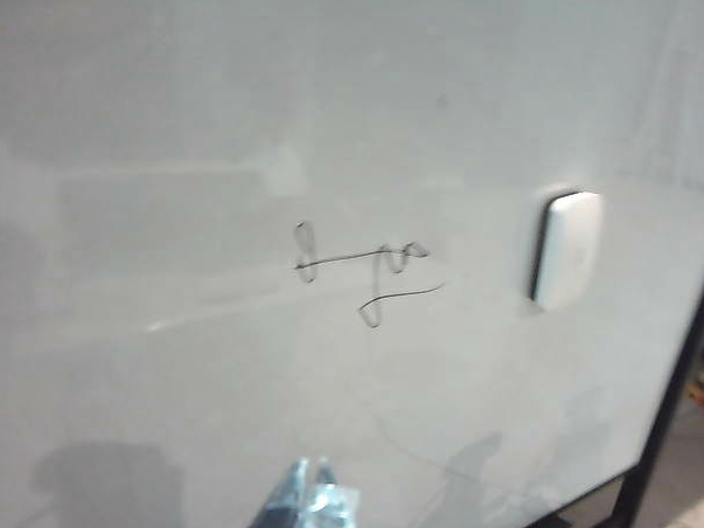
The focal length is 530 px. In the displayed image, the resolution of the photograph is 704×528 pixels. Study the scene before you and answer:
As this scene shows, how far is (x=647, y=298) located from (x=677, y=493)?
4.488 feet

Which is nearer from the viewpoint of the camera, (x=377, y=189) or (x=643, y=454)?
(x=377, y=189)

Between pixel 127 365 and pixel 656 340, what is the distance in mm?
751

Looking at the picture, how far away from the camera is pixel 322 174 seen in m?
0.393

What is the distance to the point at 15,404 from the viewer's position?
1.123ft

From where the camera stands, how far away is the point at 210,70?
1.069ft

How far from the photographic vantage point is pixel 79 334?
1.143ft

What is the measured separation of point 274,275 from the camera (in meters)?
0.405

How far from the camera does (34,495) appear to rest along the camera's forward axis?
1.222 feet

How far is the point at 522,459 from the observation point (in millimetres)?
716

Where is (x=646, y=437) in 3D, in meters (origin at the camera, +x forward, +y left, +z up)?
(0.930, -0.521, -0.307)

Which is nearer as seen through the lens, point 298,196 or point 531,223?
point 298,196

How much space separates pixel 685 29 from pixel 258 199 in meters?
0.492

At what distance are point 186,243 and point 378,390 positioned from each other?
0.247 meters

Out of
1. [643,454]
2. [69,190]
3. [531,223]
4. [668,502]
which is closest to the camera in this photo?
[69,190]

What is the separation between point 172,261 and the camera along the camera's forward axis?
1.186 ft

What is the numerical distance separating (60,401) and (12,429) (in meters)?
0.032

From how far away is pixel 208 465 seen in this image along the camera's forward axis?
0.440 metres

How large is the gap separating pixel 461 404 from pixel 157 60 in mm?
461

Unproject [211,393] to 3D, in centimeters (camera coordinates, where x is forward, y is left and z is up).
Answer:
(41.6, 10.9, -10.1)

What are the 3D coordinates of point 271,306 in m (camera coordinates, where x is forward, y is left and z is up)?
(0.414, 0.063, -0.033)

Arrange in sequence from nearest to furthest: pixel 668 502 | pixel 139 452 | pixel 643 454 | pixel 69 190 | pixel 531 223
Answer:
pixel 69 190 < pixel 139 452 < pixel 531 223 < pixel 643 454 < pixel 668 502
